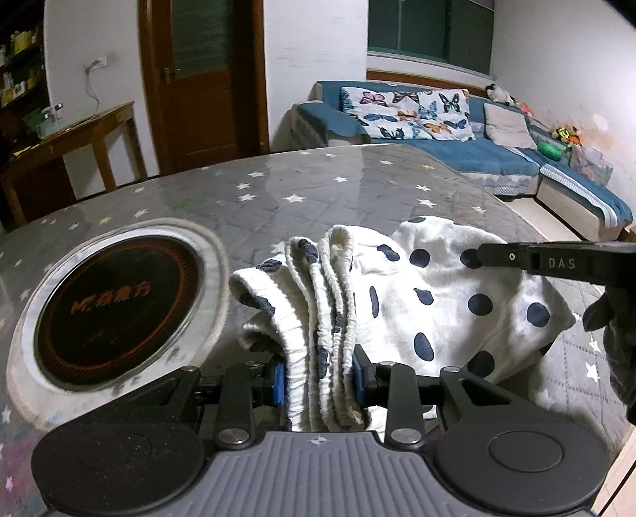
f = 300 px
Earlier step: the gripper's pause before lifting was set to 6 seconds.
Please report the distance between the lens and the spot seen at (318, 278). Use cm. 13.4 cm.
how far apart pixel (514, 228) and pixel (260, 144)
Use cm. 209.2 cm.
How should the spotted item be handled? Grip it gently by a thick fold and lift slowly so it doesn't snag or slip.
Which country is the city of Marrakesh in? Morocco
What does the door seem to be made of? Brown wood with a glass-like panel
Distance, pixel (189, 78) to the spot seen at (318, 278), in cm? 243.2 cm.
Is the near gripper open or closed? Partly open, with fabric between its jaws
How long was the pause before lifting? 6 seconds
